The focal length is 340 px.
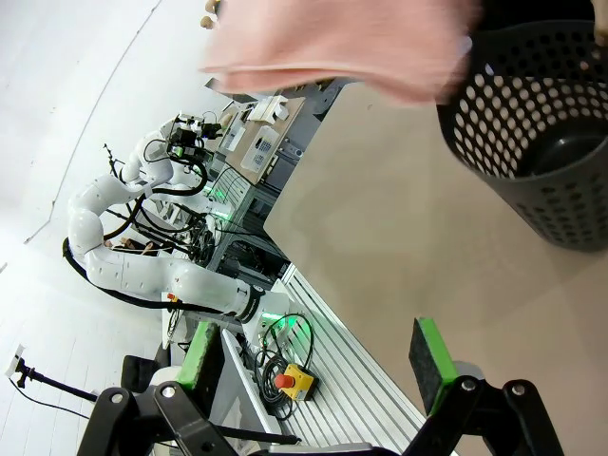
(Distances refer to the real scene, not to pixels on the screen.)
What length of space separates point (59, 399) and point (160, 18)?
13.883 ft

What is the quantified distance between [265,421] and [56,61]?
14.860ft

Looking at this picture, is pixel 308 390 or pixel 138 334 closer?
pixel 308 390

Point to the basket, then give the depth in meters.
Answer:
(541, 133), 0.396 meters

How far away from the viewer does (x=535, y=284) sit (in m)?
0.387

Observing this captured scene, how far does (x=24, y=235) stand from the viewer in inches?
135.40

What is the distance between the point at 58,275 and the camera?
11.118ft

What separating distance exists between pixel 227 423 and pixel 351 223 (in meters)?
0.798

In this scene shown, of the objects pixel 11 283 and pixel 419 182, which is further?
pixel 11 283

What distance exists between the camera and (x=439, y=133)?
664 millimetres

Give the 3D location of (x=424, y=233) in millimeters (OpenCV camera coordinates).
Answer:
(215, -1, 598)

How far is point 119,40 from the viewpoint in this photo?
3.269m

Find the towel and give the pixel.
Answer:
(332, 44)

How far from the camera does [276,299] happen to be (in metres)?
1.095

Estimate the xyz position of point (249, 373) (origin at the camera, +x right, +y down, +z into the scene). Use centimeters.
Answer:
(-19.2, 48.1, 110.1)

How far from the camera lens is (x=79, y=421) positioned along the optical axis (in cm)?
219.8

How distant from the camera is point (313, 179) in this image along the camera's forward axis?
40.90 inches

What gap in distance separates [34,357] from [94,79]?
10.601 feet

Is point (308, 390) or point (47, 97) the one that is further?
point (47, 97)
